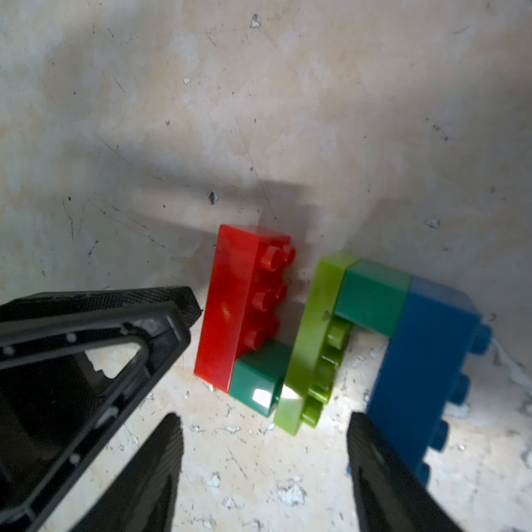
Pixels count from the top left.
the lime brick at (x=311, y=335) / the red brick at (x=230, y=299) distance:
3.5 cm
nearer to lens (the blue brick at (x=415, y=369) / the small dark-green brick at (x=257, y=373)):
The blue brick
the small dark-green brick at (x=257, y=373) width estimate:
2.0 cm
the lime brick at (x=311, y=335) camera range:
10.4 cm
